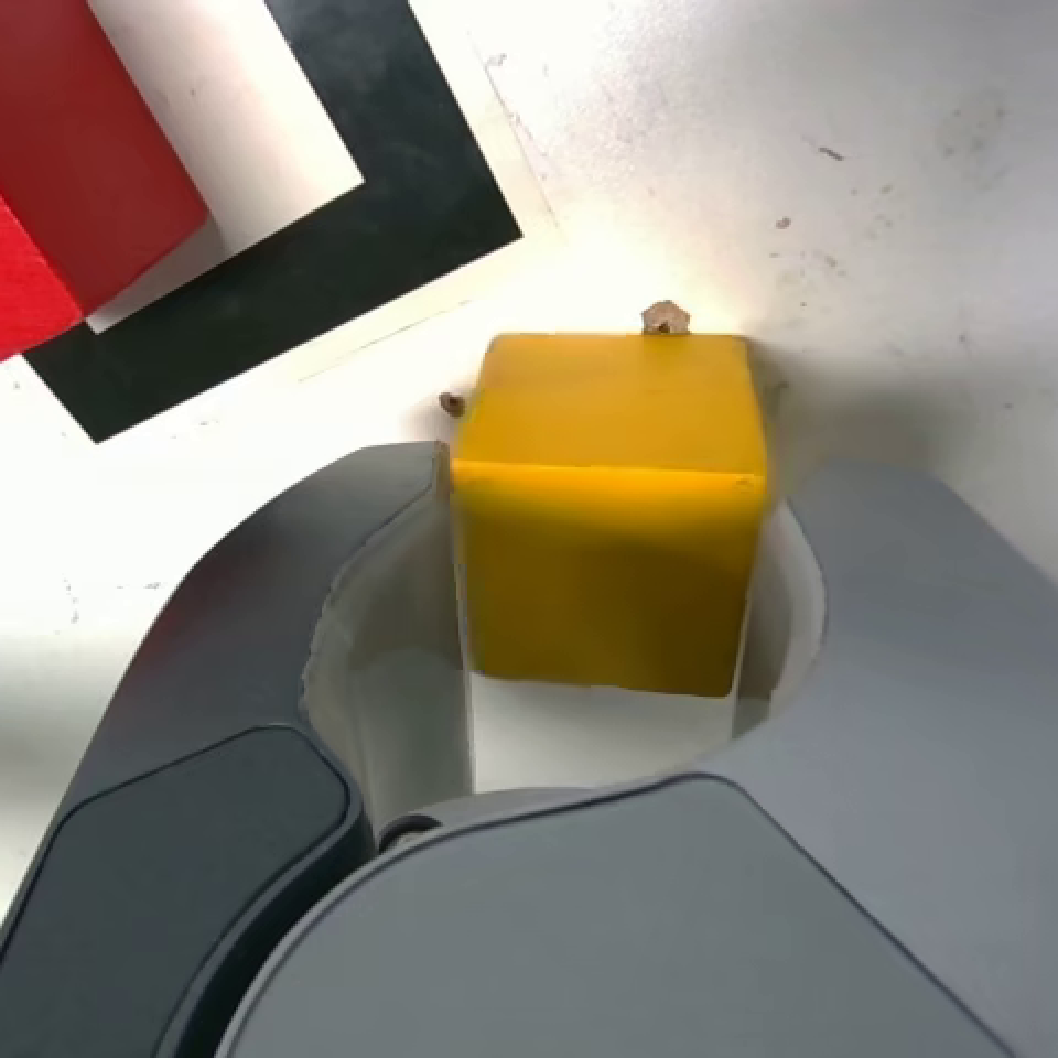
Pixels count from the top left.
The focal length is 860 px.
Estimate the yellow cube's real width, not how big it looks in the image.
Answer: 0.037m
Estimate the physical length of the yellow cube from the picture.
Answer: 0.053m
